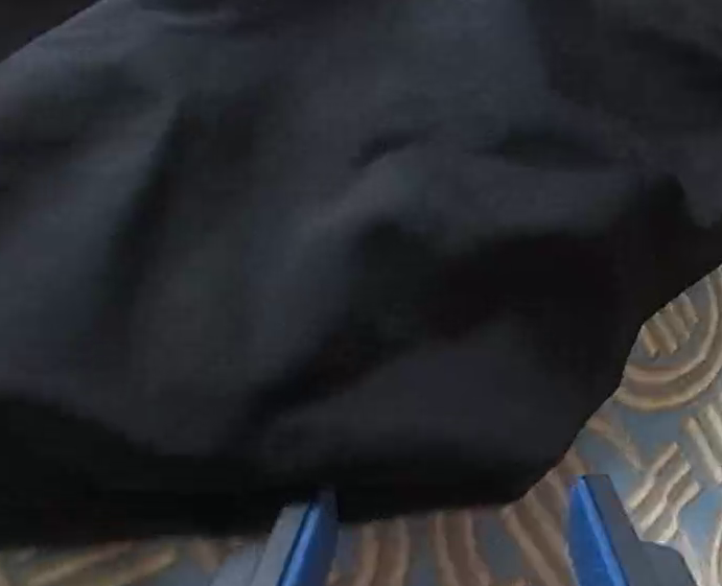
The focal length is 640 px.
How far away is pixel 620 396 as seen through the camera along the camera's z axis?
0.144 metres

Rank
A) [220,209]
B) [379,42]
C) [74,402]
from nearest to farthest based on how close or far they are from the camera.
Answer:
[74,402]
[220,209]
[379,42]

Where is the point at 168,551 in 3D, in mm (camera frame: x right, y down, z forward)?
(-38, 48, 111)

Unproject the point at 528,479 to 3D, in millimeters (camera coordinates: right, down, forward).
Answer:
(33, 38, 123)

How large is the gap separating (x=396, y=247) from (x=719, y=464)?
103 millimetres

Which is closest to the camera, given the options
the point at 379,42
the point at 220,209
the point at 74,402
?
the point at 74,402

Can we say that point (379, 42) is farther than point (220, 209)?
Yes

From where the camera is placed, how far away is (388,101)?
0.139 meters

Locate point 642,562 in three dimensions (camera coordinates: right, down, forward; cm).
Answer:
(4.1, 4.0, 8.2)

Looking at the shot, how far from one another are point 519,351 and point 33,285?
0.311 ft

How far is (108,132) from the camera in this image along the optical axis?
118mm

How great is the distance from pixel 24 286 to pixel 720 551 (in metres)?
0.166

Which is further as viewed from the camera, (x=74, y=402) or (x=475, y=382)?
(x=475, y=382)

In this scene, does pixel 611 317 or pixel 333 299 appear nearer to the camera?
pixel 333 299

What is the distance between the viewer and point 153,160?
4.60 inches

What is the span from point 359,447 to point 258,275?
0.118 ft

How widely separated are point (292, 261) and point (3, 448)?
2.49 inches

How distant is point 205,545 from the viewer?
4.44 inches

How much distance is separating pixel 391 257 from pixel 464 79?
2.14 inches

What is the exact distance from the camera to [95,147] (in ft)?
0.383

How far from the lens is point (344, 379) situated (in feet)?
0.376

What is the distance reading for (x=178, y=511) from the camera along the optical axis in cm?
11.3

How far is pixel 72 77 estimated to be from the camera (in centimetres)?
11.8
